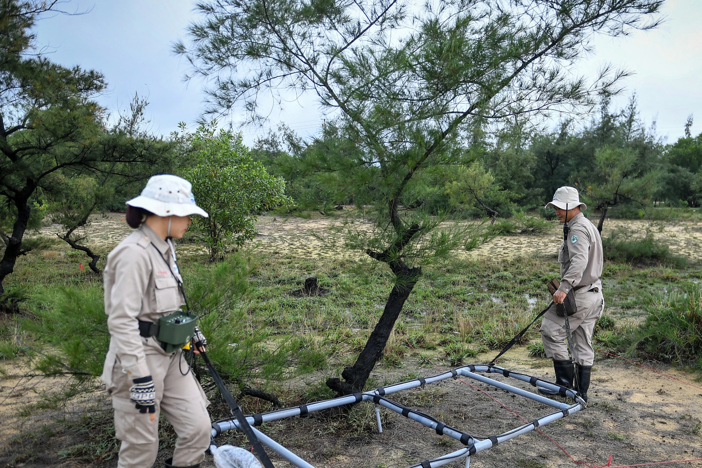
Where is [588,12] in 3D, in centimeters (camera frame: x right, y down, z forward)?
(243, -226, 539)

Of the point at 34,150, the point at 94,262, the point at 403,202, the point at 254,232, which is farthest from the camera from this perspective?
the point at 254,232

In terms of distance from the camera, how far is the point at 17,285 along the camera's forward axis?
1135 cm

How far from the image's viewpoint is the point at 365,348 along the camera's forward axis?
556 centimetres

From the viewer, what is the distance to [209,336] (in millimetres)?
4704

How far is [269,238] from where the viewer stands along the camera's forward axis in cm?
1986

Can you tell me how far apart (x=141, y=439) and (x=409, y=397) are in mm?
3377

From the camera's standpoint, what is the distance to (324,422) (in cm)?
514

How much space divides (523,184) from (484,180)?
17243 mm

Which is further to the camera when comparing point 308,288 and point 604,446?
point 308,288

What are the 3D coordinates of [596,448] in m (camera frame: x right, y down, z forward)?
(2.23, 1.95, 4.67)

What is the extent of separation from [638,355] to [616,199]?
10304 millimetres

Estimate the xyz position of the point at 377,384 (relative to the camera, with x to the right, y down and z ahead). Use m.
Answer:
(0.31, 1.73, 6.10)

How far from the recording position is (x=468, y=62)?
5022 mm

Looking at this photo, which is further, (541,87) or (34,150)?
(34,150)

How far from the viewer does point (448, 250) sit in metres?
5.05

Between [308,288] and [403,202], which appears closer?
[403,202]

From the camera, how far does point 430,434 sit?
5037mm

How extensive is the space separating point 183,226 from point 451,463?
293 cm

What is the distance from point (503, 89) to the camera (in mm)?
5349

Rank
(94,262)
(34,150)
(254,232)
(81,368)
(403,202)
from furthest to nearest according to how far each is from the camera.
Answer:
(254,232) > (94,262) > (34,150) > (403,202) > (81,368)

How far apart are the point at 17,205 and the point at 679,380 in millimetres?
11438

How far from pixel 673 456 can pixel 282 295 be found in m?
7.94
